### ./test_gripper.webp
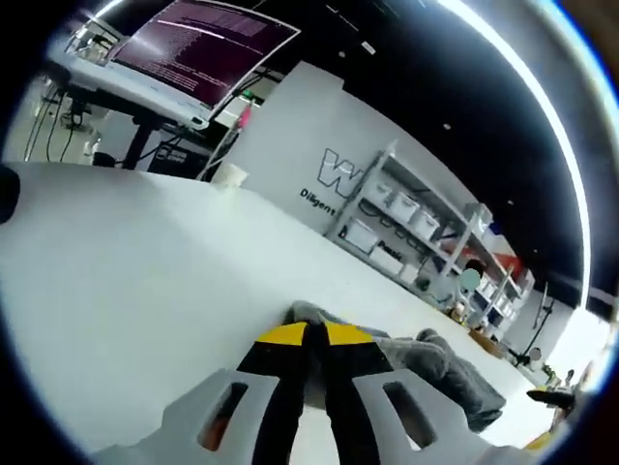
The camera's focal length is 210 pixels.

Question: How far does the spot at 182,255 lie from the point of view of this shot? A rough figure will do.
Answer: Approximately 18 cm.

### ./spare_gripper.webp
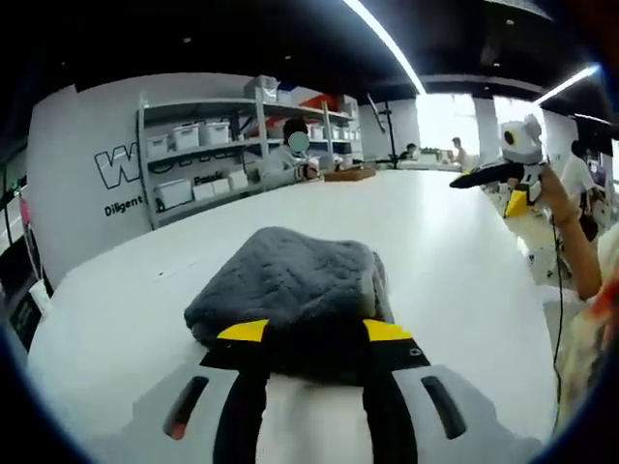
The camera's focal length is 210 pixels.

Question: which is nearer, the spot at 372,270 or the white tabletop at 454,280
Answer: The spot at 372,270.

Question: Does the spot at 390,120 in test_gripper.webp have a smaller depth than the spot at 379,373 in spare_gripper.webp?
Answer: Nope.

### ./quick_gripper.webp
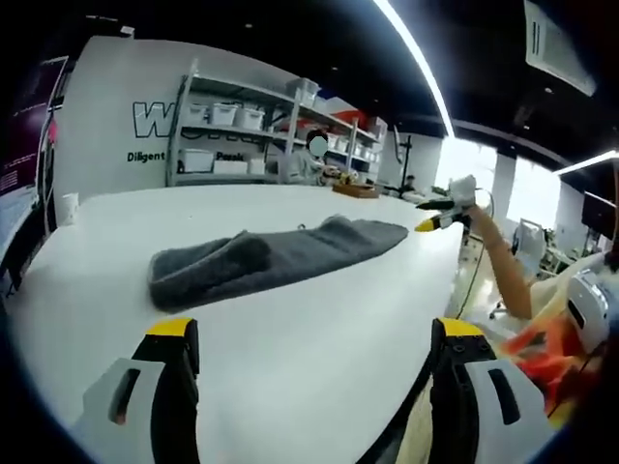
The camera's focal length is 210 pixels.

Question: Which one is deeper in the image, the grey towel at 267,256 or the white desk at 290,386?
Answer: The grey towel.

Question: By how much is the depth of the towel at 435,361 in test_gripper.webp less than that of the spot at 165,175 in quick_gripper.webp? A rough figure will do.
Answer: 192 cm.

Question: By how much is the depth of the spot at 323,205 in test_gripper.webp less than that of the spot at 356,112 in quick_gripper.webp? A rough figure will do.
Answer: 162 cm.

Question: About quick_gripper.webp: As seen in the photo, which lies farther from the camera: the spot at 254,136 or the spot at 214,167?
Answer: The spot at 254,136.

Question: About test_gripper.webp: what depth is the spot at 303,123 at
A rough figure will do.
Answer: Approximately 247 cm.

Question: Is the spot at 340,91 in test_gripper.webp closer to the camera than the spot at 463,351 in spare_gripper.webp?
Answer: Nope.

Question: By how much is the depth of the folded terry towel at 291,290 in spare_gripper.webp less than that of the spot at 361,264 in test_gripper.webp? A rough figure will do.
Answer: 79 cm.

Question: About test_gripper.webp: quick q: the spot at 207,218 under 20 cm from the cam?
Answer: Nope.

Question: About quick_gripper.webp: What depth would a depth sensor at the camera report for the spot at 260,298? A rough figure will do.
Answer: Approximately 25 cm.

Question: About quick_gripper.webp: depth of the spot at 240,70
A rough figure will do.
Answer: Approximately 219 cm.

